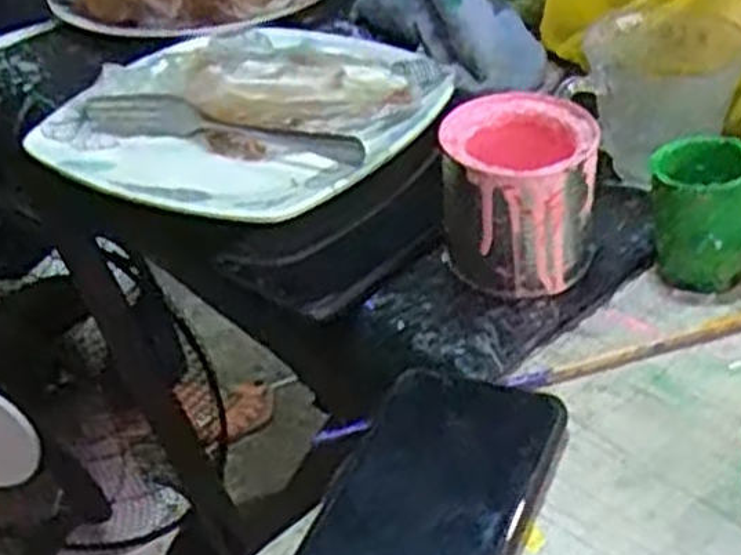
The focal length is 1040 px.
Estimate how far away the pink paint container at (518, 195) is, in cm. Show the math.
Edges: (518, 91), (518, 300)
Physical size ≈ 9.9 cm
Apparent size = 300 - 91 = 209 px
Distance from the camera = focal length × physical size / apparent size = 1040 × 9.9 / 209 = 49.3 cm
